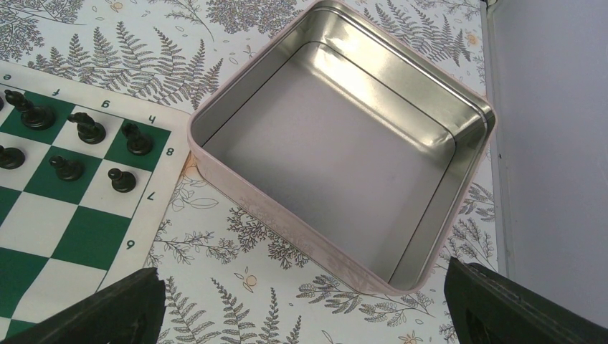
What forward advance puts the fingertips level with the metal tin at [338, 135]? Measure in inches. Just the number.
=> 8
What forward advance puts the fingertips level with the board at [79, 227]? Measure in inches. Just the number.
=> 4
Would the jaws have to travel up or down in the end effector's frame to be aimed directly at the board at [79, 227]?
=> down
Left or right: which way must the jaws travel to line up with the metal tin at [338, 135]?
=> right
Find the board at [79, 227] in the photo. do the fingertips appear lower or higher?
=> lower
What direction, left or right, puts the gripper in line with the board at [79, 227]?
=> left
